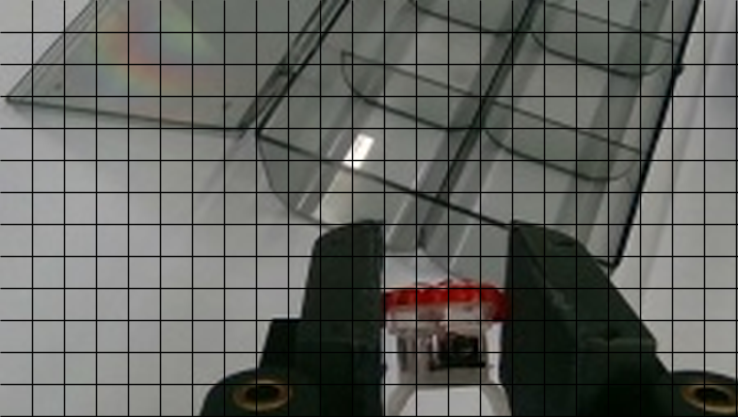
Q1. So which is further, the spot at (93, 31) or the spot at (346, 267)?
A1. The spot at (93, 31).

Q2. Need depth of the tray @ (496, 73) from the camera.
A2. 11.0in.

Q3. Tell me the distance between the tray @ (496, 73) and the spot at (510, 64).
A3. 0.7in.

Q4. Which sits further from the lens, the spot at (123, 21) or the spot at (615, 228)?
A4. The spot at (123, 21).

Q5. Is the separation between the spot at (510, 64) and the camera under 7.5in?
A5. No.

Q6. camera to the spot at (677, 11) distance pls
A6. 12.1in.

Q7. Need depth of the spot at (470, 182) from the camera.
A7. 11.0in.

